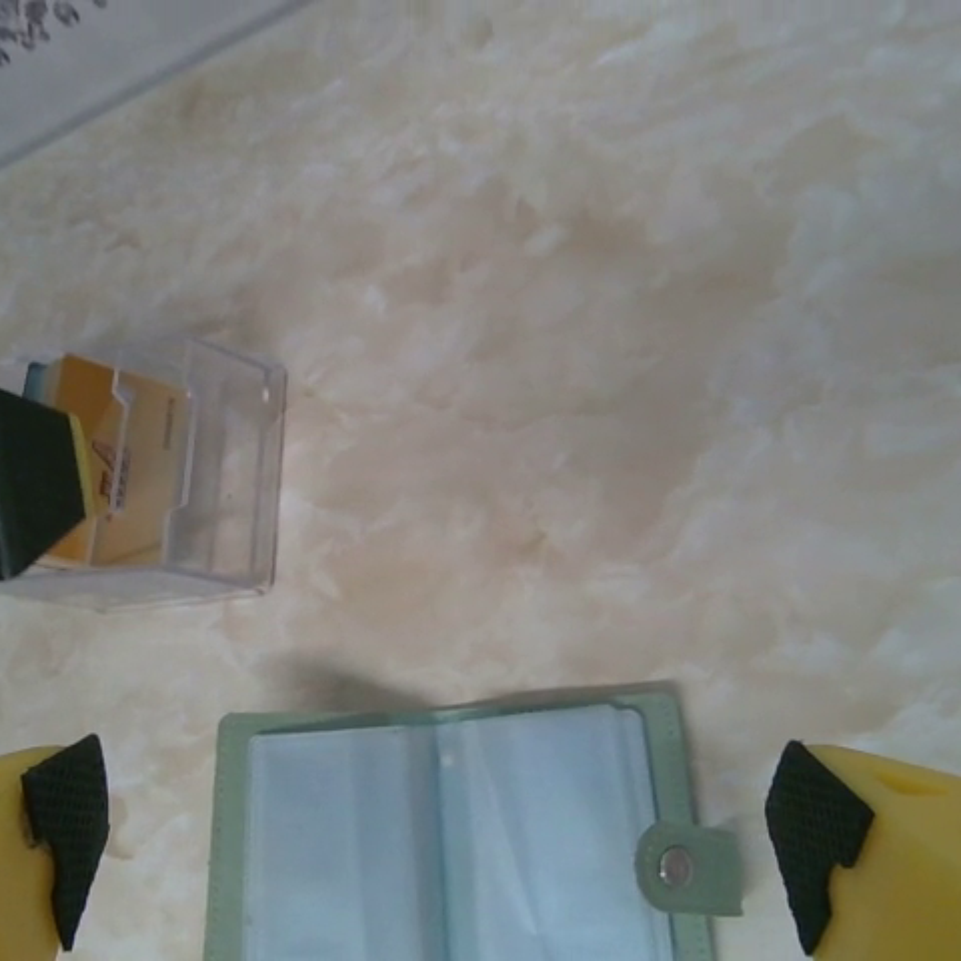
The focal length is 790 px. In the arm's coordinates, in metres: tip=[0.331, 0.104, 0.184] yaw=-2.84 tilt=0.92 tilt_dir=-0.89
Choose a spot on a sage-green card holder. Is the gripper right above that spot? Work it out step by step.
Sage-green card holder: at (449, 843)
Going straight down, the gripper lands at: (674, 795)
Error right in the picture ≈ -0.072 m
Error up in the picture ≈ -0.014 m
Picture right, in the arm's axes = (cos(yaw), sin(yaw)) = (cos(-2.84), sin(-2.84)) = (-0.955, -0.297)
Picture up, in the arm's axes = (-sin(yaw), cos(yaw)) = (0.297, -0.955)
Move = error right × picture right + error up × picture up = -0.072 × (-0.955, -0.297) + (-0.014) × (0.297, -0.955) = (0.065, 0.035) m
Target = tip + move = (0.331, 0.104) + (0.065, 0.035) = (0.396, 0.139) m
Length of the move = √(0.065² + 0.035²) = 0.074 m
Lined up (within 0.02 m)? 0.074 ≥ 0.02, so no
